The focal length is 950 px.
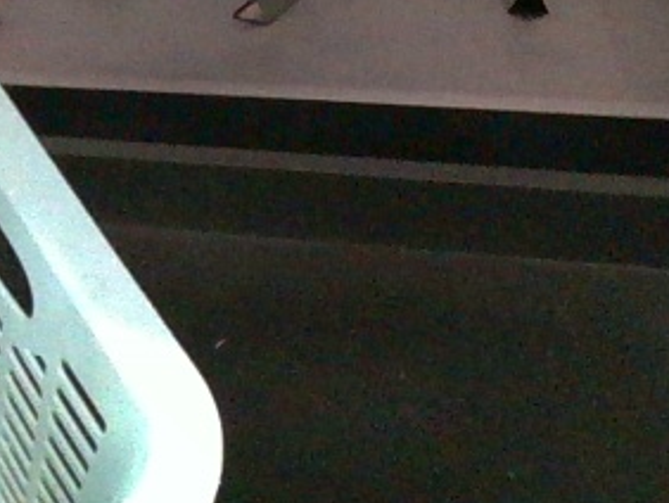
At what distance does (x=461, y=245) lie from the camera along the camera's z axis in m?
0.808

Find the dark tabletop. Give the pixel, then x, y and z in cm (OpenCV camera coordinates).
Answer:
[430,376], at (6.8, 8.9, 69.9)

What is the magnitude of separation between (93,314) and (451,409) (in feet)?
1.552

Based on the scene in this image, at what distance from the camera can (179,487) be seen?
21.0cm

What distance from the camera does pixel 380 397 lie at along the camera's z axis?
2.225 ft

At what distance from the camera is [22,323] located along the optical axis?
27.8 cm

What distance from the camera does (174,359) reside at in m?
0.230

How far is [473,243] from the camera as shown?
31.79 inches

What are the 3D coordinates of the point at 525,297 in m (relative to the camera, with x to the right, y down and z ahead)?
(0.150, 0.036, 0.774)

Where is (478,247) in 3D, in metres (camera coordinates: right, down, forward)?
(0.118, -0.004, 0.809)

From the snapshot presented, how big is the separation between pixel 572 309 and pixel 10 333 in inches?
21.94

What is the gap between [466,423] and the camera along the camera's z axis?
0.664 m

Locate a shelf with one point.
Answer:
[430,20]

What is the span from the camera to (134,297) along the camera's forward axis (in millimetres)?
240
